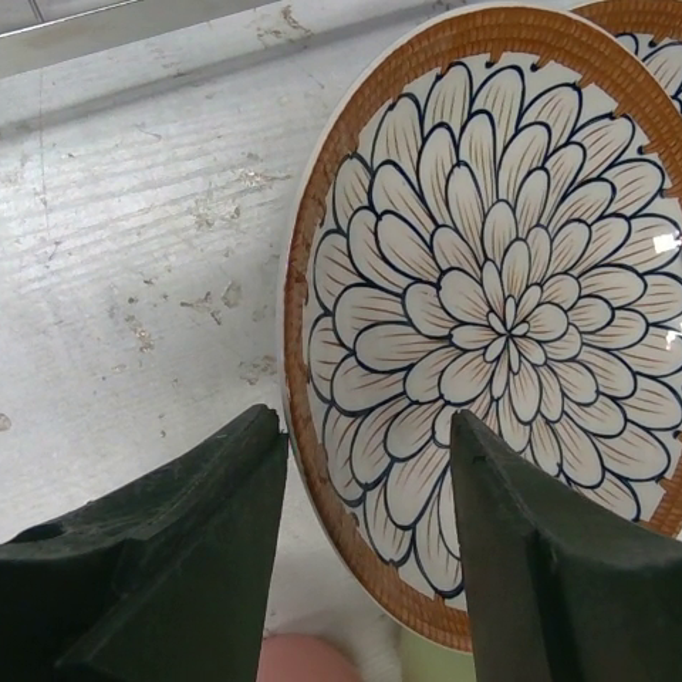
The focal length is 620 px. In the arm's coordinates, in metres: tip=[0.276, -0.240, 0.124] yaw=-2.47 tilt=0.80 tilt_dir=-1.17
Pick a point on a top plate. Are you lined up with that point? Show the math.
Top plate: pixel (510, 299)
Spot straight below the gripper: (339, 394)
Gap right in the image ≈ 0.069 m
Gap up in the image ≈ 0.026 m
Image right, in the arm's axes = (cos(yaw), sin(yaw)) = (cos(-2.47), sin(-2.47)) = (-0.783, -0.622)
Image up, in the arm's axes = (-sin(yaw), cos(yaw)) = (0.622, -0.783)
Move = gap right * image right + gap up * image up = 0.069 * (-0.783, -0.622) + 0.026 * (0.622, -0.783) = (-0.038, -0.063) m
New position = tip + move = (0.276, -0.240) + (-0.038, -0.063) = (0.238, -0.303) m
Length of the move = sqrt((-0.038)^2 + (-0.063)^2) = 0.074 m
Lined up (within 0.02 m)? 0.074 >= 0.02, so no
